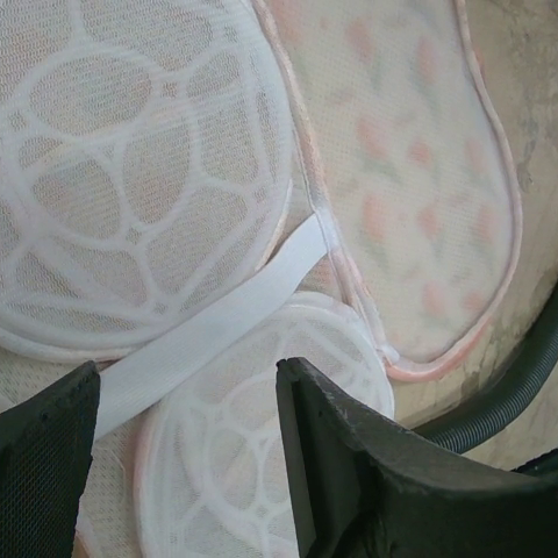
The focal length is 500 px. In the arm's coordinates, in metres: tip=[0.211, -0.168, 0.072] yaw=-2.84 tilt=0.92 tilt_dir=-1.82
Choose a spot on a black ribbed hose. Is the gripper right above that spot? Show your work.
Black ribbed hose: at (487, 412)
Going straight down, the gripper lands at: (124, 339)
Gap right in the picture ≈ 0.262 m
Gap up in the picture ≈ -0.077 m
Picture right, in the arm's axes = (cos(yaw), sin(yaw)) = (cos(-2.84), sin(-2.84)) = (-0.955, -0.297)
Picture up, in the arm's axes = (-sin(yaw), cos(yaw)) = (0.297, -0.955)
Move = gap right * picture right + gap up * picture up = 0.262 * (-0.955, -0.297) + (-0.077) * (0.297, -0.955) = (-0.273, -0.004) m
New position = tip + move = (0.211, -0.168) + (-0.273, -0.004) = (-0.062, -0.172) m
Distance to move = sqrt((-0.273)^2 + (-0.004)^2) = 0.273 m
Lined up (within 0.02 m)? 0.273 >= 0.02, so no
